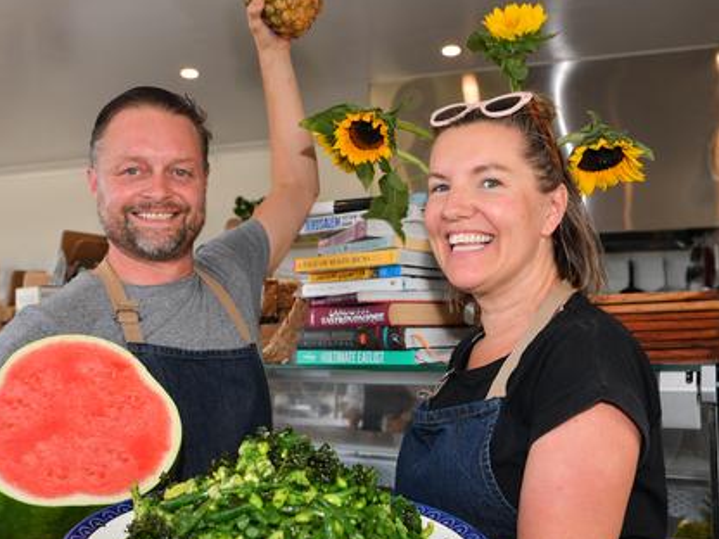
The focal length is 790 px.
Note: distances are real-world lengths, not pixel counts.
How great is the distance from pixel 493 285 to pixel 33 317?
3.10 ft

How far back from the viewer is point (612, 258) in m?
5.93

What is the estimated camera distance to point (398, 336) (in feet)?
6.84

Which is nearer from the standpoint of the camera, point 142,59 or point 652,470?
point 652,470

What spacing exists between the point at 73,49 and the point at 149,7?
88 cm

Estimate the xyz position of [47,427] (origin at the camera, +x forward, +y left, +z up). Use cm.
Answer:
(111, 44, -22)

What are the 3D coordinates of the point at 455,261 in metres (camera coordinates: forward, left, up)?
(1.47, -0.18, 0.01)

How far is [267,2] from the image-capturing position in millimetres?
2109

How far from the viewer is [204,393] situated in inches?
68.7

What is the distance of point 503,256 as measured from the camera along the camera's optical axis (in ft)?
4.76

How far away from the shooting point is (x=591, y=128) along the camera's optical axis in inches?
63.8

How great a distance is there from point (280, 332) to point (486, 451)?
118cm

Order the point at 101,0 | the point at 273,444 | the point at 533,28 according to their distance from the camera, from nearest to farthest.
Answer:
the point at 273,444 → the point at 533,28 → the point at 101,0

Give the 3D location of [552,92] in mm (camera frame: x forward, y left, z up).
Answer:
(5094, -1220, 1124)

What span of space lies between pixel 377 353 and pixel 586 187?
73 cm

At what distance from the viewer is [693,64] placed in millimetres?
4913

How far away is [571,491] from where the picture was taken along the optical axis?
3.58 ft

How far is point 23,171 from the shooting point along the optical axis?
27.8 feet

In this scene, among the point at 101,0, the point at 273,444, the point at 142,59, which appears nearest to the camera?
the point at 273,444

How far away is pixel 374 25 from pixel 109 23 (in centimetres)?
151

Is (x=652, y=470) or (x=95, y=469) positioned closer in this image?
(x=95, y=469)

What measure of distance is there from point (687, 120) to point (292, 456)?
4.57 metres

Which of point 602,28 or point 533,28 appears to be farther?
point 602,28
